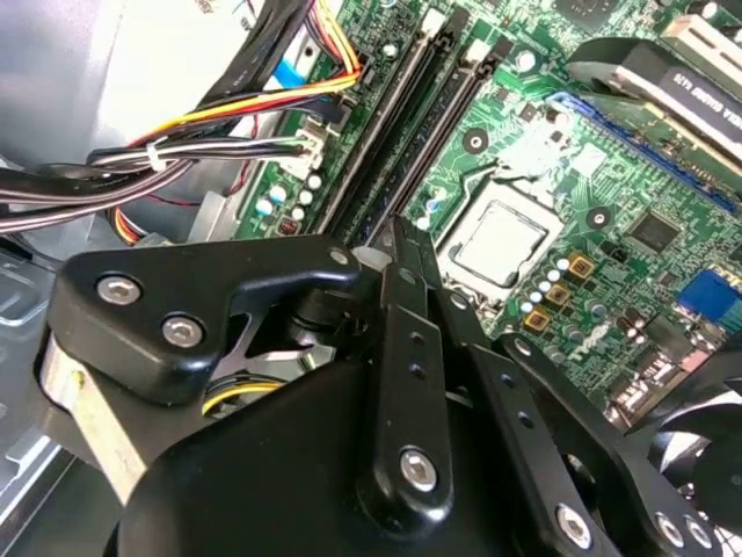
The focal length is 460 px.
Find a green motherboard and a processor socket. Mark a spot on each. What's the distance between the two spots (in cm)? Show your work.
Green motherboard: pixel (638, 229), depth ≈ 22.9 cm
Processor socket: pixel (506, 231), depth ≈ 22.6 cm
Offset in the image plane ≈ 6.8 cm
Depth offset = 22.9 - 22.6 = 0.3 cm
Total distance = sqrt(offset in the image plane^2 + depth offset^2) = sqrt(6.8^2 + 0.3^2) = 6.8 cm
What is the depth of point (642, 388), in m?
0.268
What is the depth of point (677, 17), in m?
0.185
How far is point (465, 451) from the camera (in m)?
0.082
